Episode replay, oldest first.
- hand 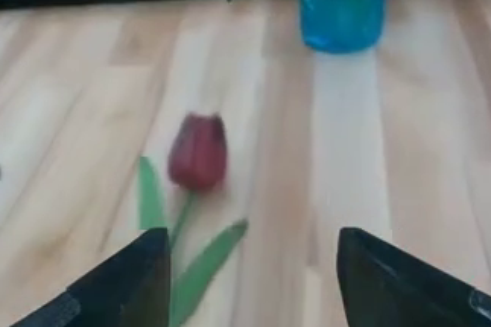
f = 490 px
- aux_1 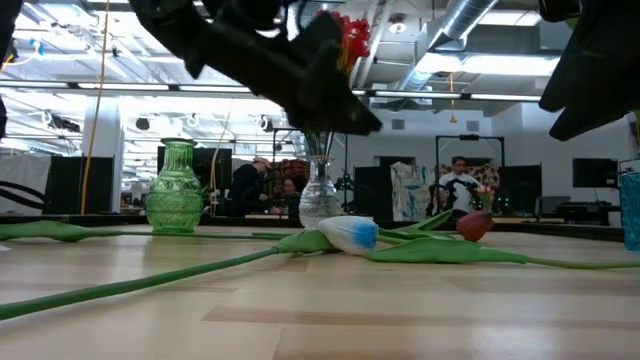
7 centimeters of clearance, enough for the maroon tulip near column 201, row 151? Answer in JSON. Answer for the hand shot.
{"value": true}
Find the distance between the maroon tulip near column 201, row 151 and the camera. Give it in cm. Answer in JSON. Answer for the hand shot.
{"value_cm": 27.7}
